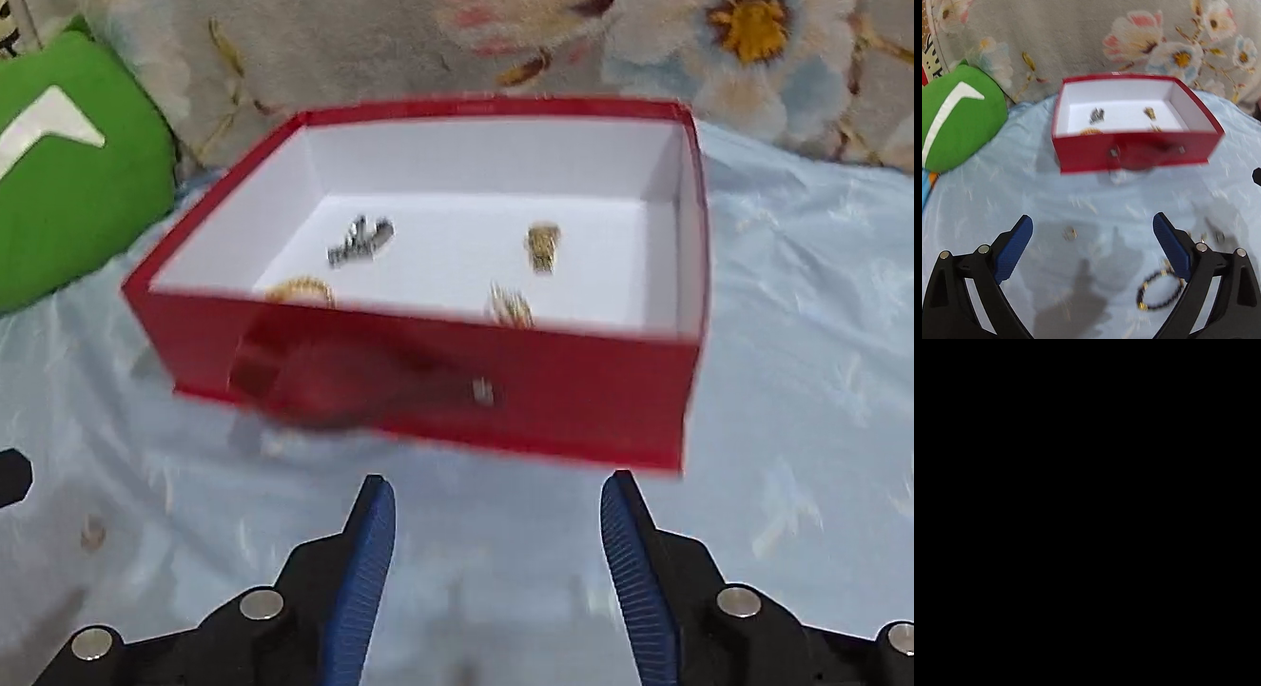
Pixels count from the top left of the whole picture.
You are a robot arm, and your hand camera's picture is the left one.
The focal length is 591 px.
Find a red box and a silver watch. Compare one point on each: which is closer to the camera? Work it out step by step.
Red box: pixel (457, 374), depth ~ 27.0 cm
Silver watch: pixel (362, 238), depth ~ 44.6 cm
Depths: 27.0 < 44.6
Closer to the camera: red box
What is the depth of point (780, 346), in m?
0.35
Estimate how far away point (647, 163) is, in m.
0.43
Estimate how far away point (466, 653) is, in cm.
22.3
